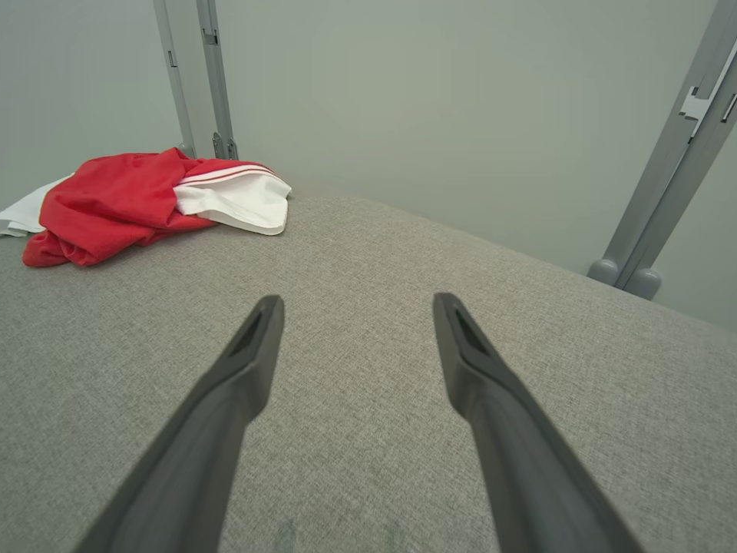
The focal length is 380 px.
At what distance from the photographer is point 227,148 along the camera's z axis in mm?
1024

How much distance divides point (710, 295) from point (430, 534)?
0.613 metres

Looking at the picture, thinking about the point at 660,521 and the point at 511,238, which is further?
the point at 511,238

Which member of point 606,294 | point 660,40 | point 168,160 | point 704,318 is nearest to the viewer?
point 606,294

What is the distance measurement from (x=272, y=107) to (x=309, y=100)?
0.126m

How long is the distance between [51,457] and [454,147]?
663 mm

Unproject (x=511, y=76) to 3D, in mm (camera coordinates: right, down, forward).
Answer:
(213, -299, 571)

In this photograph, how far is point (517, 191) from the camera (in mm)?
643

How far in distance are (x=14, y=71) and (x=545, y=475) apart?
968 mm

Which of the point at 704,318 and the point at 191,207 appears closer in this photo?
the point at 191,207

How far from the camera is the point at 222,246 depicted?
0.338 meters

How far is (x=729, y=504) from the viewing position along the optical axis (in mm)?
182

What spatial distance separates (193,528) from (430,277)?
0.278 metres

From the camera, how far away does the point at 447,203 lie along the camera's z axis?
72.7 centimetres

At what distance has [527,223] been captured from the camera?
0.657 m

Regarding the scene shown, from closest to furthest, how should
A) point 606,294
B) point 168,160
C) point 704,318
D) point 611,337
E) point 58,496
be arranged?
point 58,496 < point 611,337 < point 606,294 < point 168,160 < point 704,318

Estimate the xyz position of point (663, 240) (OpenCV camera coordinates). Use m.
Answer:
(0.424, -0.051, 0.559)

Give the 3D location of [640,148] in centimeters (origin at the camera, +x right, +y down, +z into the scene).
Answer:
(36.7, -17.3, 52.3)

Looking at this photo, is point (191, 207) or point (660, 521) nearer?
point (660, 521)

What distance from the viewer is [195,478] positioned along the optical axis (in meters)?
0.058

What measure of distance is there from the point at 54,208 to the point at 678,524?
0.458m

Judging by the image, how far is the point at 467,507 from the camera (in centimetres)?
17.4

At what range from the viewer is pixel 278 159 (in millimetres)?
946
